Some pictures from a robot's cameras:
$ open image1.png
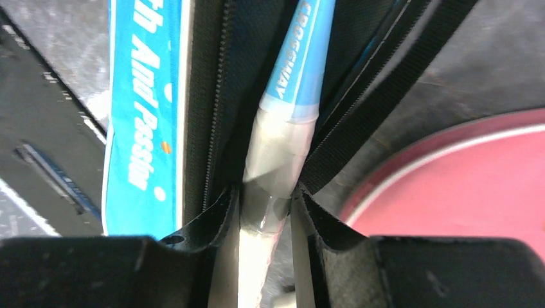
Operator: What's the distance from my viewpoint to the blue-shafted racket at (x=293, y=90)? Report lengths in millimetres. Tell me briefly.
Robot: 113 millimeters, roughly.
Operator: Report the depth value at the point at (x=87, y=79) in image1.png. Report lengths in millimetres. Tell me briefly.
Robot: Somewhere near 192 millimeters.
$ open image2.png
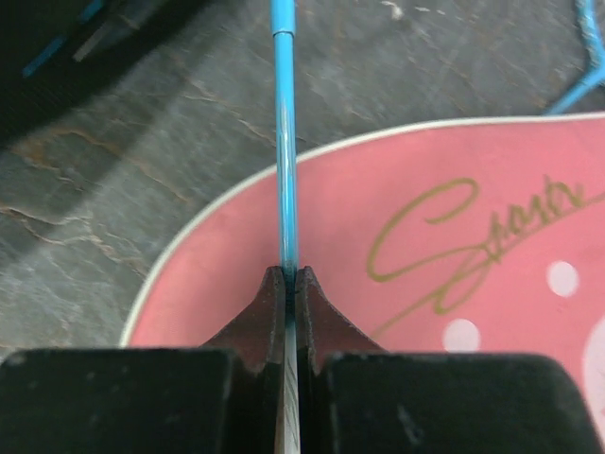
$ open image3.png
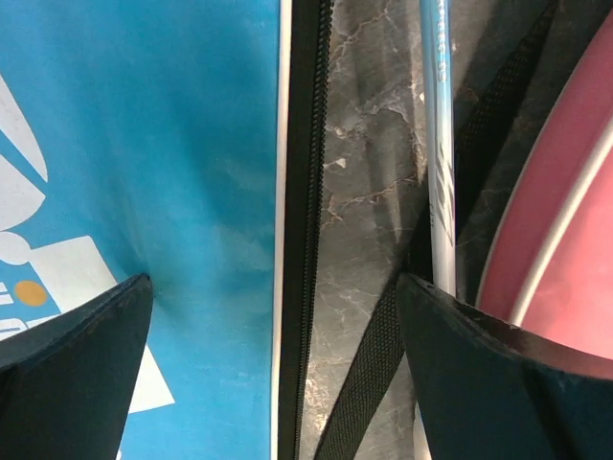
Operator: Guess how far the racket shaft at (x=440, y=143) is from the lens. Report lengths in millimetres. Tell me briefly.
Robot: Maybe 127 millimeters.
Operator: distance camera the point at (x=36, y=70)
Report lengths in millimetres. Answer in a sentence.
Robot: It's 112 millimeters away.
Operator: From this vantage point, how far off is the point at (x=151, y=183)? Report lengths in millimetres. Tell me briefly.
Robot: Depth: 130 millimeters.
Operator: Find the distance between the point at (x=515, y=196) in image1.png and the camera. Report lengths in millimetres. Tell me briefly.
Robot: Looks like 140 millimeters.
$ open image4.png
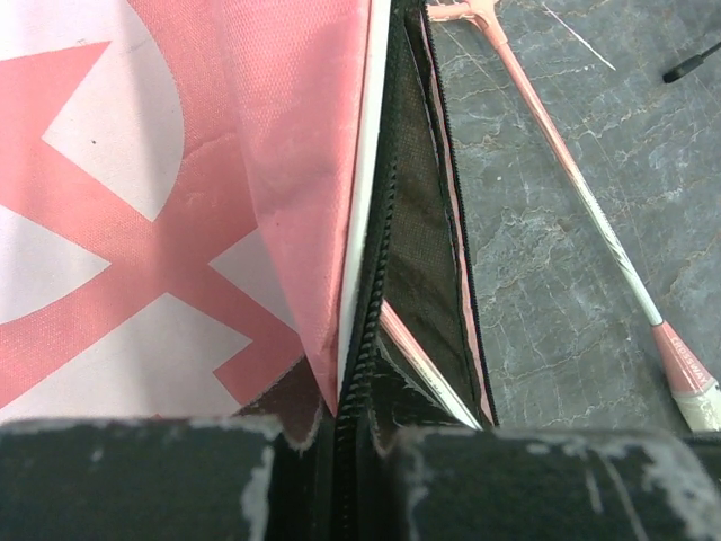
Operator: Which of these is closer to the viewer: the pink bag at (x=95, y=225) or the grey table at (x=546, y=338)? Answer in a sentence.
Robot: The pink bag is closer to the camera.
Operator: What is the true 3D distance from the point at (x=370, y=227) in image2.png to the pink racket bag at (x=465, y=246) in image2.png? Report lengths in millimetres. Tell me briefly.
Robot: Around 50 millimeters.
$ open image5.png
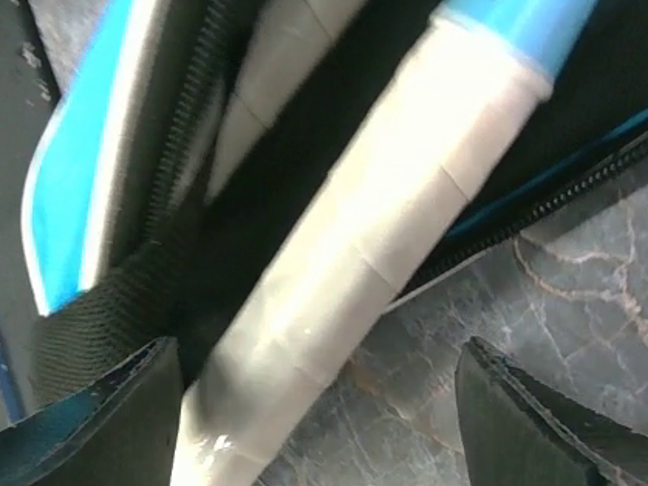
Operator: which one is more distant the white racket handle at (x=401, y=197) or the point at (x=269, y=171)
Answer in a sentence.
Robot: The point at (x=269, y=171) sits farther back.
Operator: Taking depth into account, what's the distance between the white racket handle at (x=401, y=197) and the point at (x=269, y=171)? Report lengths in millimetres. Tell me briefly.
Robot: 62 millimeters
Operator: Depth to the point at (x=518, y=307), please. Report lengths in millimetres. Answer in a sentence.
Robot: It's 159 millimeters away.
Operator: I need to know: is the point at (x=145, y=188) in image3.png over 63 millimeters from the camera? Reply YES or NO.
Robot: YES.
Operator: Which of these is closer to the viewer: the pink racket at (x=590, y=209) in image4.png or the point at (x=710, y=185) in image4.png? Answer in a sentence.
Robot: It's the pink racket at (x=590, y=209) in image4.png.
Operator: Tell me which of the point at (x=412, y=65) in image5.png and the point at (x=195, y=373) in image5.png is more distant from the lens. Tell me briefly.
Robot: The point at (x=195, y=373) in image5.png, I'd say.
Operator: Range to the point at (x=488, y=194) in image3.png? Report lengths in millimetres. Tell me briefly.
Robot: Depth: 144 millimeters.
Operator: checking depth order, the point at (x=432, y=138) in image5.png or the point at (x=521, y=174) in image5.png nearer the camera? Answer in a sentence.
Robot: The point at (x=432, y=138) in image5.png sits closer.
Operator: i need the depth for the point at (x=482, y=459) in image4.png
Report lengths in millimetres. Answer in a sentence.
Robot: I'd say 32 millimeters.
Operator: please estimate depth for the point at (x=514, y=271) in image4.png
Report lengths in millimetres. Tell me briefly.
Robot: Looks like 267 millimeters.
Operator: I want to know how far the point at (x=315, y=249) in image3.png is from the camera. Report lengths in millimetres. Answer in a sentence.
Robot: I'd say 150 millimeters.
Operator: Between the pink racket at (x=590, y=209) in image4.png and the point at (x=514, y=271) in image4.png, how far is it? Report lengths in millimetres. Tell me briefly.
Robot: ~73 millimeters
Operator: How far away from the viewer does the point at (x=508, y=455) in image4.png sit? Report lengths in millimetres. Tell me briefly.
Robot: Maybe 32 millimeters.
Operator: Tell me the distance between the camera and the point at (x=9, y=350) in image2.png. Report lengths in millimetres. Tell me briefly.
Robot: 168 millimeters or so.
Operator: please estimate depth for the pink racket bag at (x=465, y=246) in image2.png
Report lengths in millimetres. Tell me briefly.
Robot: Maybe 193 millimeters.
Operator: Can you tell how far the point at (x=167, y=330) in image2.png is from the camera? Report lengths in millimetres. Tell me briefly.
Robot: 165 millimeters or so.
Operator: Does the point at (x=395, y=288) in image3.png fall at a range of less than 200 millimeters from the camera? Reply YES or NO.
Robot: YES.
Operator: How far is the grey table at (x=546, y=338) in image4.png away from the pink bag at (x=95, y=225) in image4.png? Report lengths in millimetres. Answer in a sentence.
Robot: That's roughly 229 millimeters.
